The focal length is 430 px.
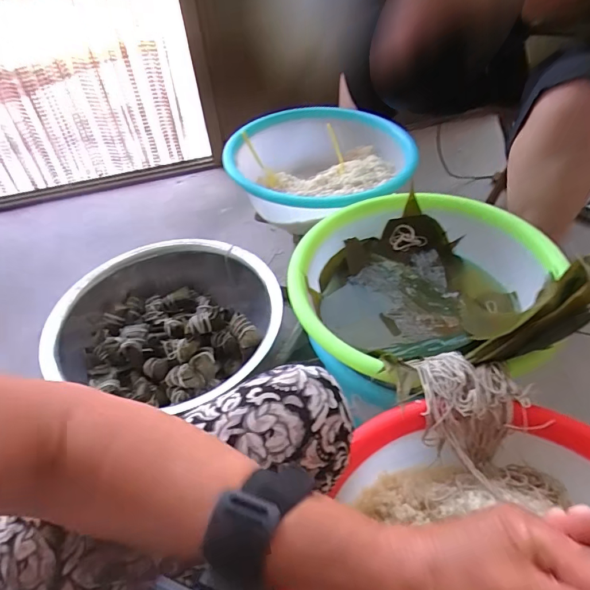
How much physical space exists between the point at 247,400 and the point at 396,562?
5.93 inches

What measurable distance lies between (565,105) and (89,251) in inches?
48.98

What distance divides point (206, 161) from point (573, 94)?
44.40 inches

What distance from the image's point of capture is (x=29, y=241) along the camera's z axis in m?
1.36

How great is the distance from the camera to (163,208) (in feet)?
4.60

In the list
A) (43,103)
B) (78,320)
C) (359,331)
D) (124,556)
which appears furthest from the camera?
(43,103)

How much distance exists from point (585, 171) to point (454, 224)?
24.3 cm

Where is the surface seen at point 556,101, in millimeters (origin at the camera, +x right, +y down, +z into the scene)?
(408, -300, 674)

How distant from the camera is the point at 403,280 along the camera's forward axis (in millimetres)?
696

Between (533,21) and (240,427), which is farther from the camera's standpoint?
(533,21)

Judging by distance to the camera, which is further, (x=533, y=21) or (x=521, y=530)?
(x=533, y=21)

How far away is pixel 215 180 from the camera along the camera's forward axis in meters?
1.45

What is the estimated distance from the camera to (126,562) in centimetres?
28.9

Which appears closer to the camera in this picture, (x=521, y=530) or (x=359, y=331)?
(x=521, y=530)

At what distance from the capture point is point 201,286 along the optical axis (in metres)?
1.11

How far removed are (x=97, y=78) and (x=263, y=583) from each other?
5.907 feet

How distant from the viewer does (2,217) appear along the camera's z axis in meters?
1.40

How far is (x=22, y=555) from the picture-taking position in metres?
0.29

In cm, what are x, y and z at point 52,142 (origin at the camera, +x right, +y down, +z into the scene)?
(-79.9, -50.2, 142.8)

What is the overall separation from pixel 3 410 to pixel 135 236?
1.14 metres

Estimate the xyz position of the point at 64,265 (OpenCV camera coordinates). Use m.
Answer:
(-0.704, -0.090, 1.324)

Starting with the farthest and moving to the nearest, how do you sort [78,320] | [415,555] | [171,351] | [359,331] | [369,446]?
[78,320], [171,351], [359,331], [369,446], [415,555]

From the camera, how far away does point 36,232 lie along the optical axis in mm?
1370
